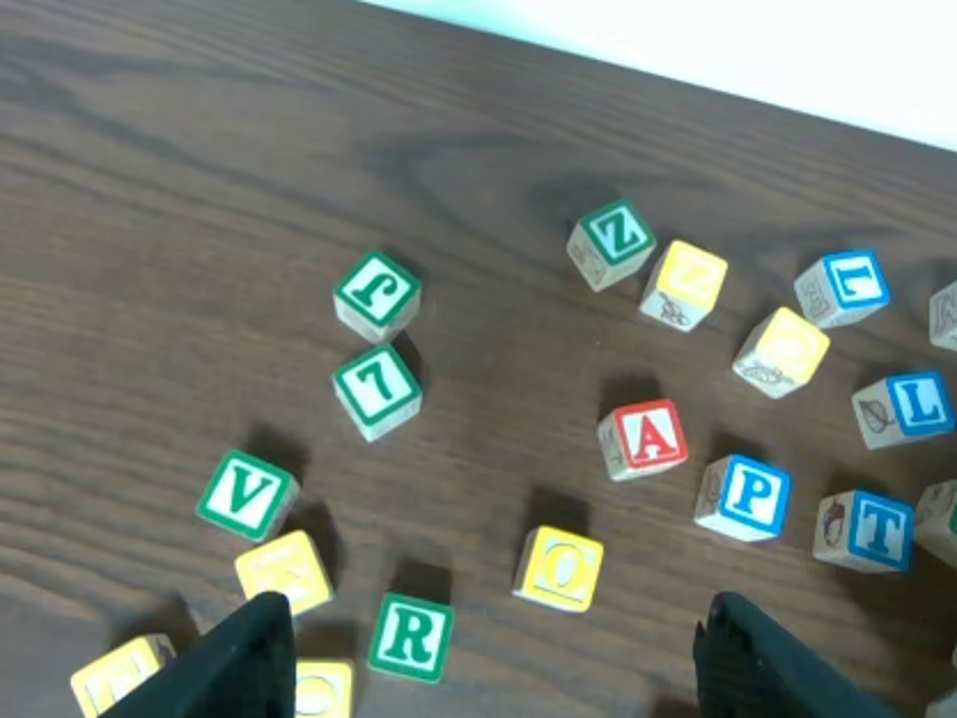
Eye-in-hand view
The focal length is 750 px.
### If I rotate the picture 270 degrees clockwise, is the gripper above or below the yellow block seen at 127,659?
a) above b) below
a

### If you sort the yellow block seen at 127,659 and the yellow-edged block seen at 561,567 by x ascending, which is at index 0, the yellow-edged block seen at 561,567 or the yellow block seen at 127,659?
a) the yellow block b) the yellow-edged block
a

